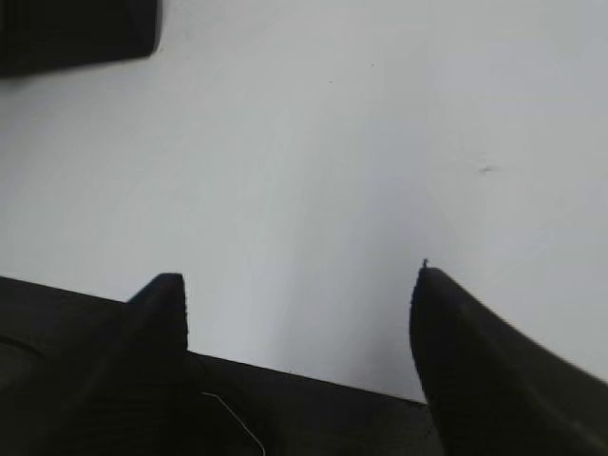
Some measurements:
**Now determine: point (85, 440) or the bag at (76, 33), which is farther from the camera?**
bag at (76, 33)

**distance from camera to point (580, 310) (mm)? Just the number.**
356

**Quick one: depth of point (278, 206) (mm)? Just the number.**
378

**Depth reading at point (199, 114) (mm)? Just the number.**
400

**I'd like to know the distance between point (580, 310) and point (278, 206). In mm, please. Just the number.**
244

